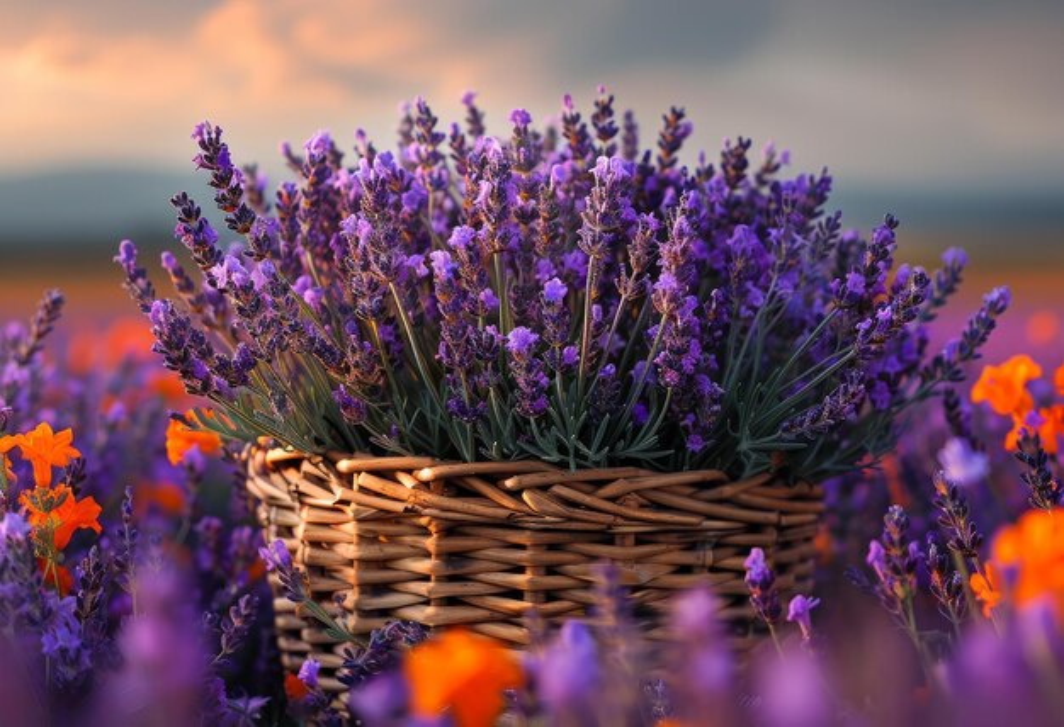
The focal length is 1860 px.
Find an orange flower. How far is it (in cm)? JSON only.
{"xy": [60, 513], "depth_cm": 101.2}
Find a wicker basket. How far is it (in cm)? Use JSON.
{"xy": [512, 541], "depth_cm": 100.1}
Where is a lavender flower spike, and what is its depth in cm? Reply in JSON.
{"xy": [762, 588], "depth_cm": 90.2}
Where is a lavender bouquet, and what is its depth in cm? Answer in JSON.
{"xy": [551, 301], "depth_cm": 95.9}
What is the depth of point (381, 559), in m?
1.03
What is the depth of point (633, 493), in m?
1.00
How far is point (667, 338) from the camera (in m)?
0.98
